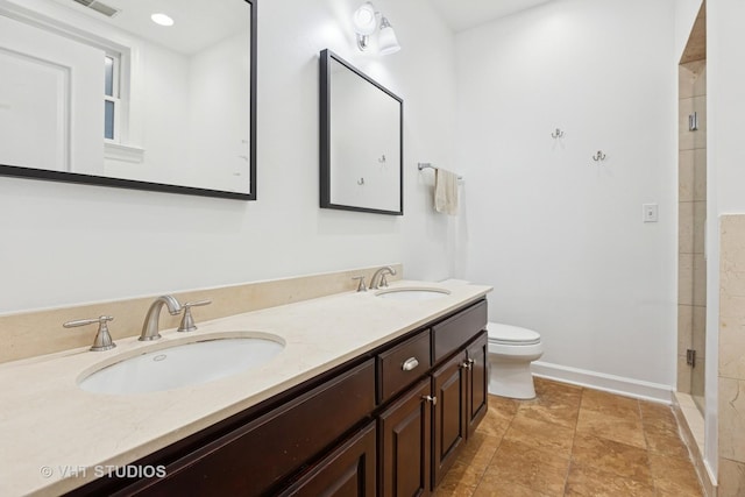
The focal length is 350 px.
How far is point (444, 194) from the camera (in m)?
2.387
